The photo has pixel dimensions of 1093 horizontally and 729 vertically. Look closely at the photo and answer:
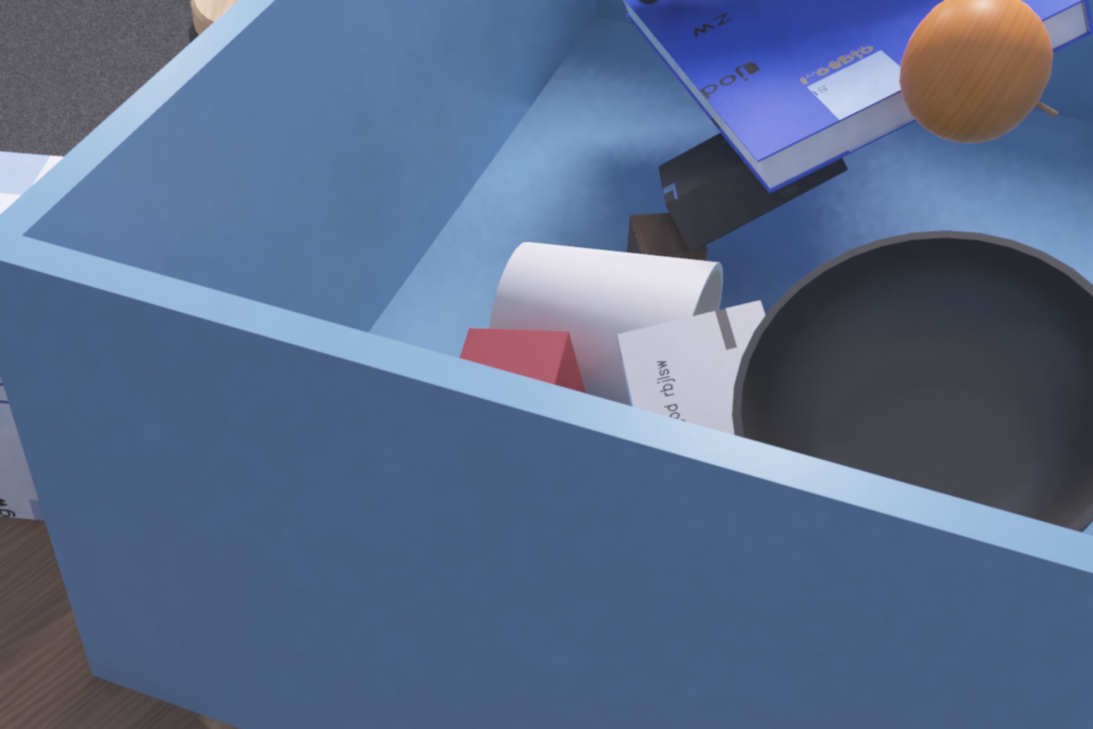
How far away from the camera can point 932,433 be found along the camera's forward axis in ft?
1.611

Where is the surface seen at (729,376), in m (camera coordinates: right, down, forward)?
(0.072, 0.005, 0.571)

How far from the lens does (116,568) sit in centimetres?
53.0

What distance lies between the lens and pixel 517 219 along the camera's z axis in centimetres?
82.2

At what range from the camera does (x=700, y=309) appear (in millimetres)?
711

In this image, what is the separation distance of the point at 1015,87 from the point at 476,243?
1.048 feet

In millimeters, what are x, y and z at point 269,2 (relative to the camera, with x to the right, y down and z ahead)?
(-107, -140, 560)

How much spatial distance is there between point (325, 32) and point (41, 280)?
0.215 m

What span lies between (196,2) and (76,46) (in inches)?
86.63

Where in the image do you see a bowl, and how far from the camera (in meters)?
[935,371], 0.503 meters

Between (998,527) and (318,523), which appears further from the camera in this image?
(318,523)

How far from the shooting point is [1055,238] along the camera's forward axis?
32.43 inches

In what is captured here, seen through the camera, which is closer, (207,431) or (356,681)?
(207,431)

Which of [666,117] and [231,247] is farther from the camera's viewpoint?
[666,117]

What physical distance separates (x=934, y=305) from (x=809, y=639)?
146 mm

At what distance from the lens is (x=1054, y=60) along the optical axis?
35.36 inches

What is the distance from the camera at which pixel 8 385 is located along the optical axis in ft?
1.576

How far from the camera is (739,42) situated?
0.736m
